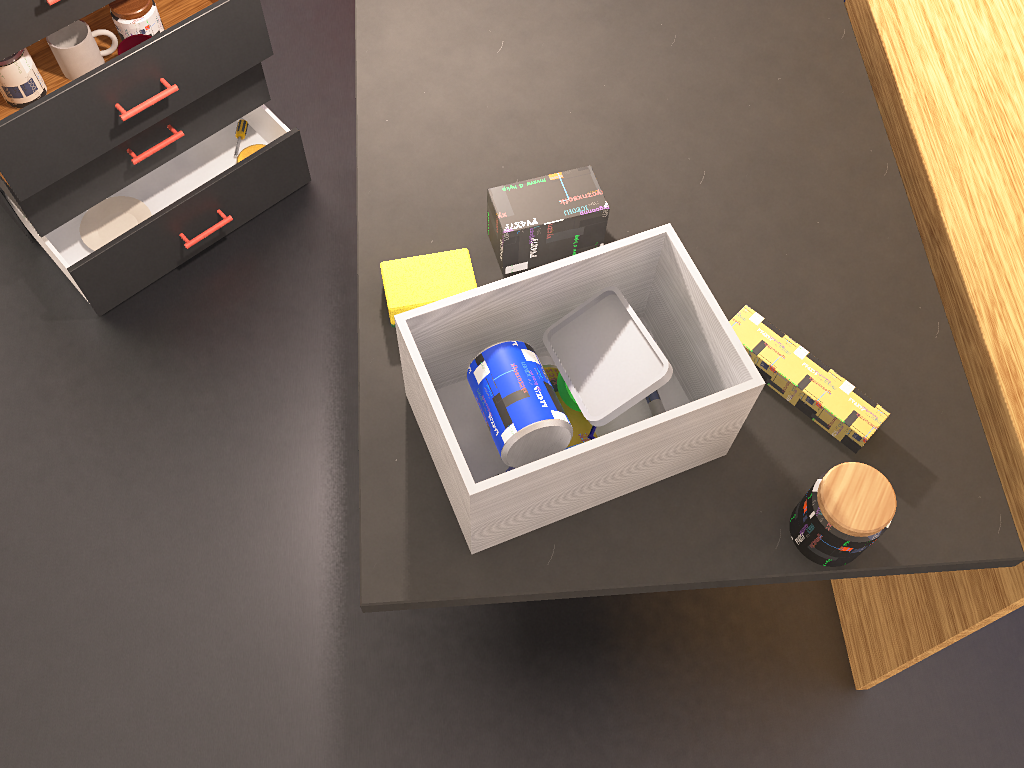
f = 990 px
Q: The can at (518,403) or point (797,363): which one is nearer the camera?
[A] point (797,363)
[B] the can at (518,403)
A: [B]
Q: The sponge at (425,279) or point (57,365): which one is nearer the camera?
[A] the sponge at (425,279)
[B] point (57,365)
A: [A]
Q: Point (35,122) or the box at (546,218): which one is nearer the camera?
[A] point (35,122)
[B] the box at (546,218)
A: [B]
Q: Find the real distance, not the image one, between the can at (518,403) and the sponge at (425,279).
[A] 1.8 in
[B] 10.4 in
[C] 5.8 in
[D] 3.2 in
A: [B]
